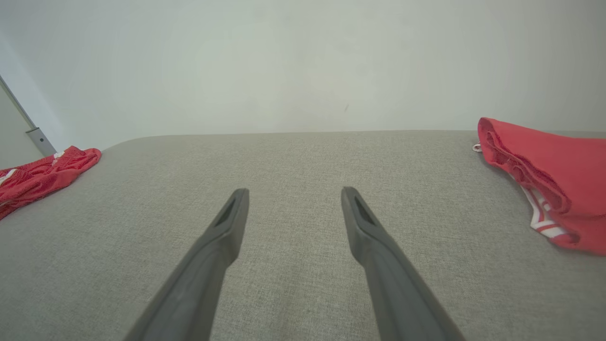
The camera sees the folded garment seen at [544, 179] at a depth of 186 mm.
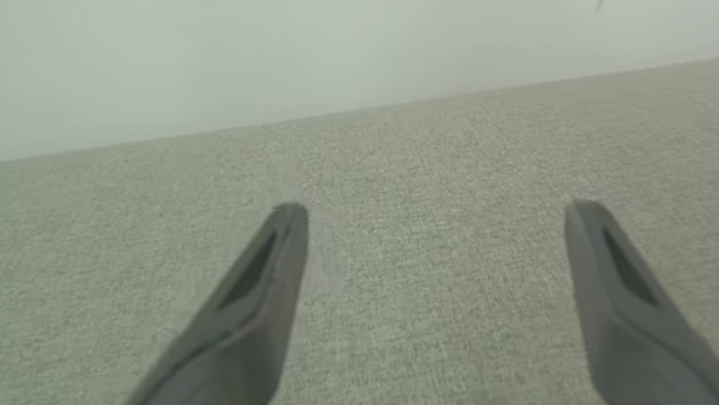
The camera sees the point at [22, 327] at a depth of 220 mm.
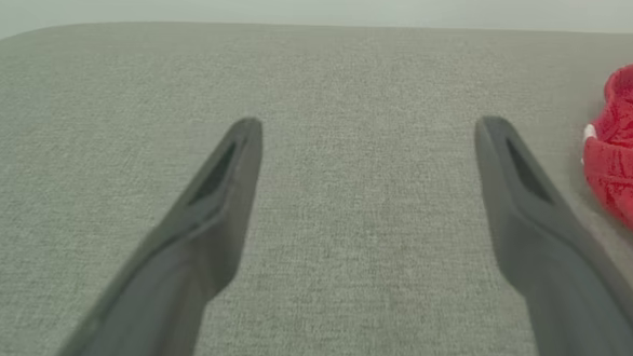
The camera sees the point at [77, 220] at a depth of 266 mm.
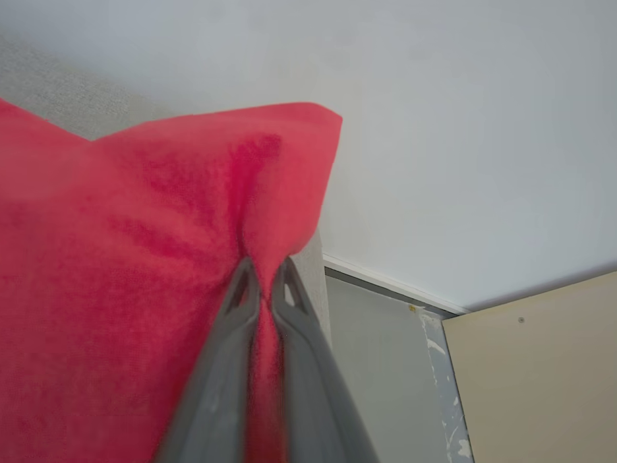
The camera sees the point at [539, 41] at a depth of 344 mm.
